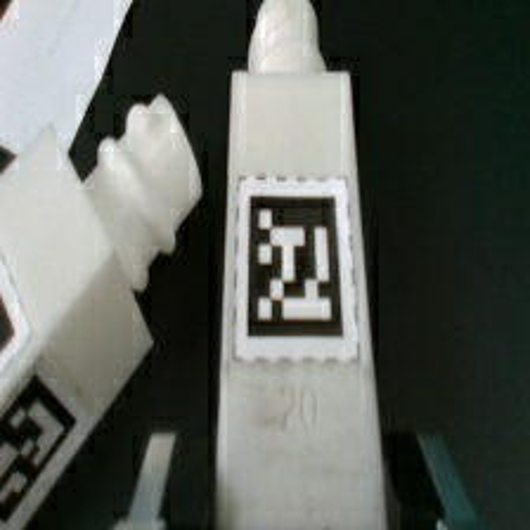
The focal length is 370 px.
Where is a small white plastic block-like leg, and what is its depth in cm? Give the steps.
Pixel: (299, 443)
Opposite edges: (225, 265), (363, 265)
Size in pixels = 363 - 225 = 138 px
True size: about 2.5 cm
Depth = focal length * true size / size in pixels = 370 * 2.5 / 138 = 6.7 cm
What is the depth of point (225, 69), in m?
0.139
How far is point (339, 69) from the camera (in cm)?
13.7
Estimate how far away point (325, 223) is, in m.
0.071
